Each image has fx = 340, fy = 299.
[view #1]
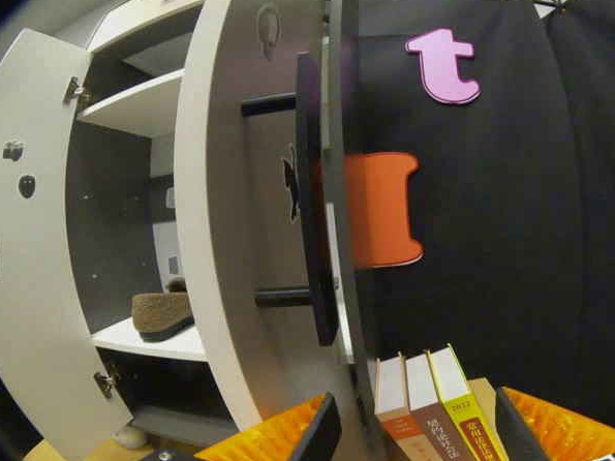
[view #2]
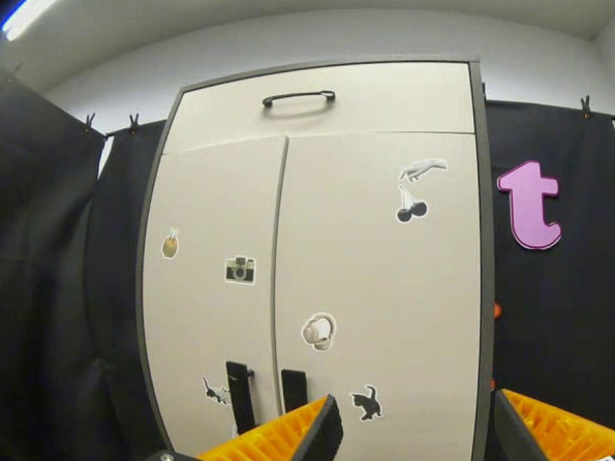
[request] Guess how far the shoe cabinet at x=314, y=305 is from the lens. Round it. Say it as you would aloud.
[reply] Thirty-nine centimetres
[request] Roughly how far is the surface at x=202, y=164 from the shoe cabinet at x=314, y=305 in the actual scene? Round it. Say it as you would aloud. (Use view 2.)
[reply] Thirty-two centimetres
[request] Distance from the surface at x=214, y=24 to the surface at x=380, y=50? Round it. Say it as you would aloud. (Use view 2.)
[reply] One hundred thirty-seven centimetres
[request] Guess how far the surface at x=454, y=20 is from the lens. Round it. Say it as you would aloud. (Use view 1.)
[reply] Seventy-four centimetres
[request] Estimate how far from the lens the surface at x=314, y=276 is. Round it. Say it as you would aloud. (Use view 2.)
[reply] Forty centimetres
